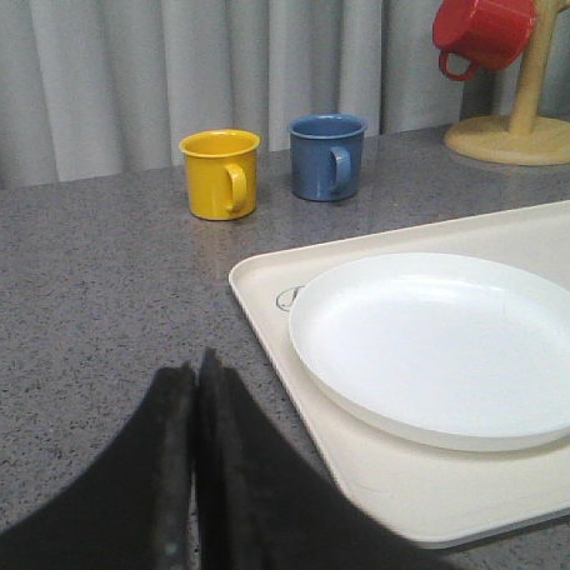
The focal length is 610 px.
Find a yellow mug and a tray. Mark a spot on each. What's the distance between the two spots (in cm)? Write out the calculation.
Yellow mug: at (221, 155), depth ~ 55.8 cm
Tray: at (441, 499), depth ~ 29.5 cm
Difference in the image plane ~ 23.5 cm
Depth difference = 55.8 - 29.5 = 26.3 cm
Total distance = sqrt(difference in the image plane**2 + depth difference**2) = sqrt(23.5**2 + 26.3**2) = 35.3 cm
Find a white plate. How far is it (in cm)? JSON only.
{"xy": [461, 353], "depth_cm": 38.7}
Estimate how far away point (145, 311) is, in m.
0.46
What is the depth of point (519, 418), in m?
0.33
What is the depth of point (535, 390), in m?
0.35
